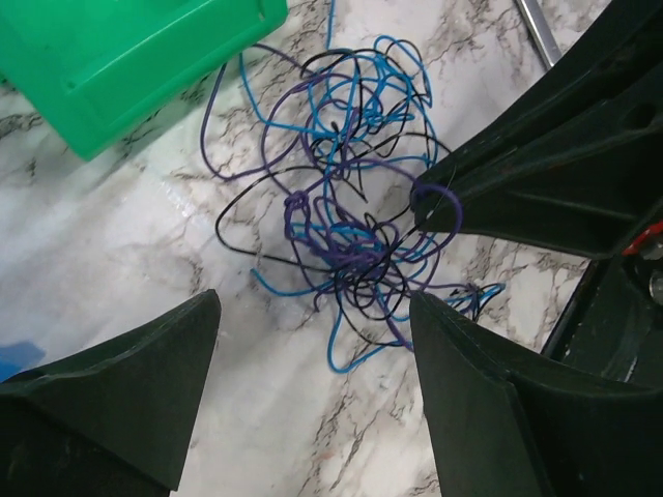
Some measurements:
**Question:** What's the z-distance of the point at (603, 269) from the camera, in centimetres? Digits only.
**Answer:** 32.2

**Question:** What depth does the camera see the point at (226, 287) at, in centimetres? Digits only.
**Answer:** 20.3

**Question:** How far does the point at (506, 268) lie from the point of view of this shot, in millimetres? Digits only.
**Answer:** 280

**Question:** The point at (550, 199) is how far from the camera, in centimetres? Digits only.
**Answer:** 15.6

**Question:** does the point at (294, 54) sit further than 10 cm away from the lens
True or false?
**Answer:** True

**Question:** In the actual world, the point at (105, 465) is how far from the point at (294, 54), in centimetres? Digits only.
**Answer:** 22.2

